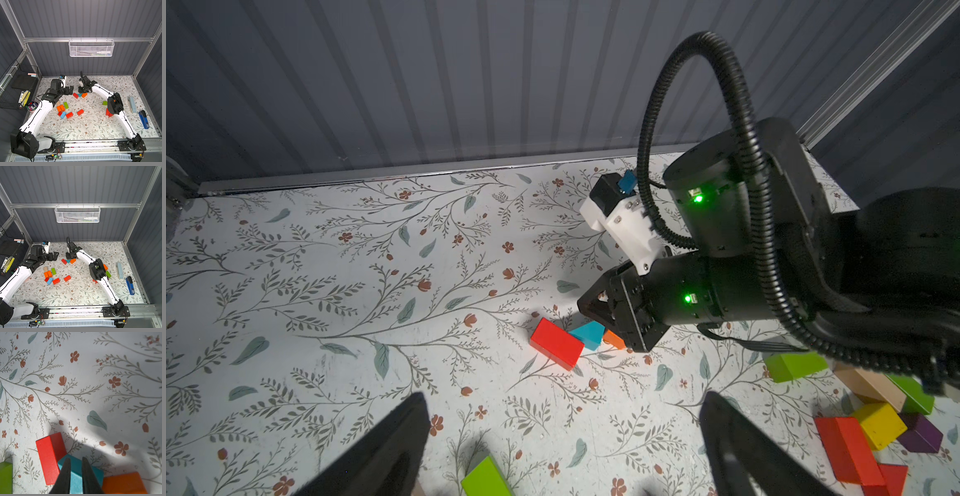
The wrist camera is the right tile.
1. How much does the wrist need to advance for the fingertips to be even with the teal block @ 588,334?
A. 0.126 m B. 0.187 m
B
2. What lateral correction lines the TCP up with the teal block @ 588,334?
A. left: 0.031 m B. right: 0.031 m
B
